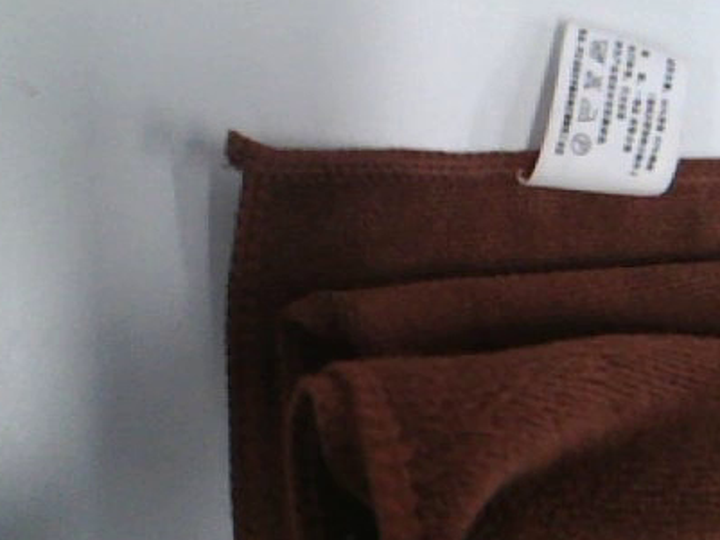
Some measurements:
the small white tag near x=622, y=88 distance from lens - 170 mm.
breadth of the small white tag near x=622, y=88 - 26 mm.
